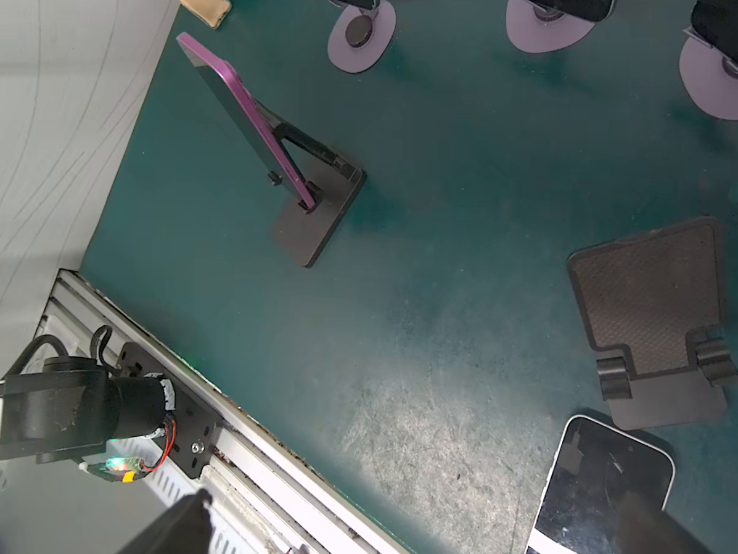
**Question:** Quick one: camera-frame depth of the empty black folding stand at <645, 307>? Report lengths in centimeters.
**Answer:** It's roughly 20.4 centimetres from the lens.

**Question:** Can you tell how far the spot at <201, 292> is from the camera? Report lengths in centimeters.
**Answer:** I'd say 53.5 centimetres.

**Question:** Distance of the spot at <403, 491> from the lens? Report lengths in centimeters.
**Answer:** I'd say 35.7 centimetres.

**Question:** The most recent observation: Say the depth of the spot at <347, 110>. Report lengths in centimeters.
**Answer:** 46.3 centimetres or so.

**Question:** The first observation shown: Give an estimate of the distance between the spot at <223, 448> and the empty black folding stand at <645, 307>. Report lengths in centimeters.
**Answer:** Best guess: 43.5 centimetres.

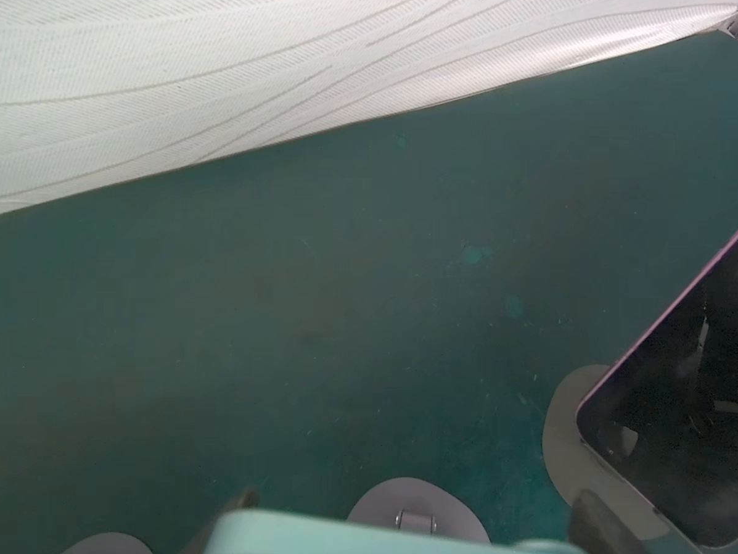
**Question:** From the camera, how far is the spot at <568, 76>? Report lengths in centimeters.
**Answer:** Estimated at 34.6 centimetres.

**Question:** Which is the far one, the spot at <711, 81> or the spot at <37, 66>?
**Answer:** It's the spot at <711, 81>.

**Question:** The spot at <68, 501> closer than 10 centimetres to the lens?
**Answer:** No

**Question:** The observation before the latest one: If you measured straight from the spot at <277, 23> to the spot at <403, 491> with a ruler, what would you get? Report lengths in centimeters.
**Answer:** Somewhere around 53.4 centimetres.

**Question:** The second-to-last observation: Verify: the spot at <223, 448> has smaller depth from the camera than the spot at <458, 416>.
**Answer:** No

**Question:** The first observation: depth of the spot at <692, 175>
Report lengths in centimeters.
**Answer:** I'd estimate 28.1 centimetres.

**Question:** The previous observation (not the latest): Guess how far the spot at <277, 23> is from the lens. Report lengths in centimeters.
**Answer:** I'd say 54.8 centimetres.

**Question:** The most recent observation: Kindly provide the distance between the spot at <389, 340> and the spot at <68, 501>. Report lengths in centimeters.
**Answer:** About 19.4 centimetres apart.

